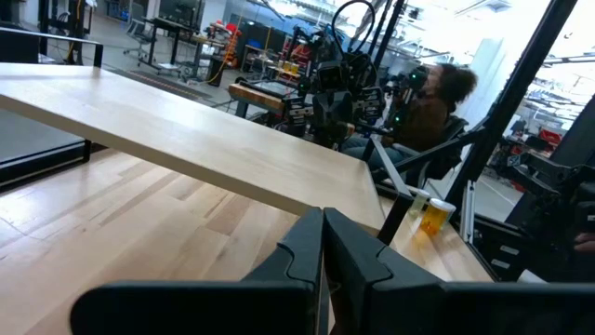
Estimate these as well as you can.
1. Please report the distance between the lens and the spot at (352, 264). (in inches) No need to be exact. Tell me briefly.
Around 3 inches.
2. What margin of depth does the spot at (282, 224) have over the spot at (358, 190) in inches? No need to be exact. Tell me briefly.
I'd say 8 inches.
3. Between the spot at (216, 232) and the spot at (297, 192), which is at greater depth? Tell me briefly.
the spot at (216, 232)
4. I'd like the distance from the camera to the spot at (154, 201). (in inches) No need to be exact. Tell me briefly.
About 17 inches from the camera.
